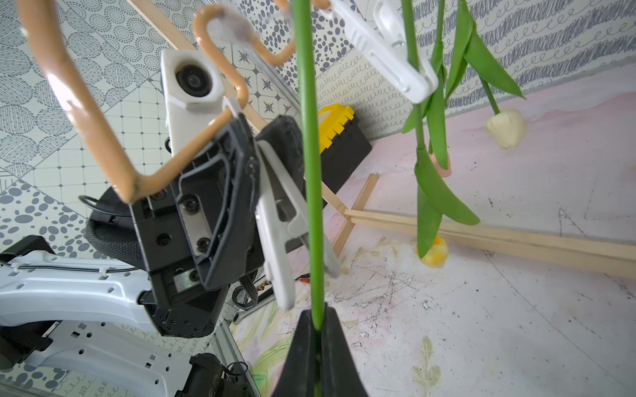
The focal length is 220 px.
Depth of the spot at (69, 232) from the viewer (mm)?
Approx. 533 mm
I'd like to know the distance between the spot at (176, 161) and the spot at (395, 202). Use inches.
Approx. 19.1 in
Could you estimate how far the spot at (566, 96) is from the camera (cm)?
Approx. 37.9 cm
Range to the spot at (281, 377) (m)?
Approx. 0.061 m
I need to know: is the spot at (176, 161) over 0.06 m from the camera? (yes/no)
Yes
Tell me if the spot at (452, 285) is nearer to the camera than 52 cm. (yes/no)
Yes
